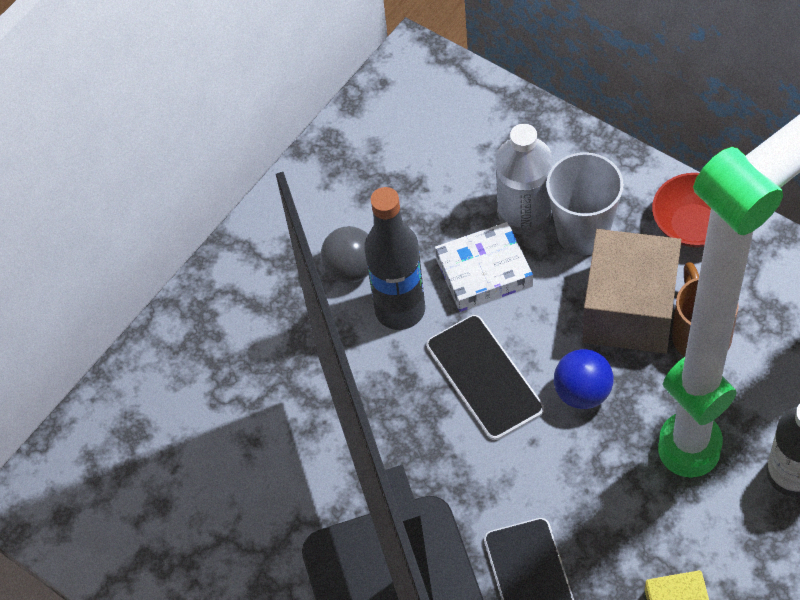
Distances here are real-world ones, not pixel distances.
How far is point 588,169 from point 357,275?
29.6cm

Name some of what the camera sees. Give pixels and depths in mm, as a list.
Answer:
- cup [583, 194]: 2072 mm
- ball [583, 379]: 1919 mm

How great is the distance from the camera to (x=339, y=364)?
153.5cm

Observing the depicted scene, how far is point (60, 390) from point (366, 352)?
14.96 inches

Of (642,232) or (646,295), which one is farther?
(642,232)

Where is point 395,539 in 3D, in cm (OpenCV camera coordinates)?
(-0.4, 20.3, 148.4)

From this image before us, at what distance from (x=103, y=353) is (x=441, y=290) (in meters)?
0.43

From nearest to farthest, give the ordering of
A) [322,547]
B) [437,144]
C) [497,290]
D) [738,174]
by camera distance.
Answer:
[738,174]
[322,547]
[497,290]
[437,144]

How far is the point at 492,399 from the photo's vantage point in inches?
77.77

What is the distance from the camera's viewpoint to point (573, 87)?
2.43 metres

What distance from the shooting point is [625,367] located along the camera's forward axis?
199.3 centimetres

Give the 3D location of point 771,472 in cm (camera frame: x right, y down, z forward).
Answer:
(40.2, 18.7, 189.1)

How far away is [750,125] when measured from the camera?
7.338 feet

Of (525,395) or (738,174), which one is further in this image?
(525,395)

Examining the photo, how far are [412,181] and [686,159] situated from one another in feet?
1.48

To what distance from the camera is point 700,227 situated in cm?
207.6

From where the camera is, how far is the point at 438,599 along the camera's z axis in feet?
6.09

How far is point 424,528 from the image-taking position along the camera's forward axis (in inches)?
74.80
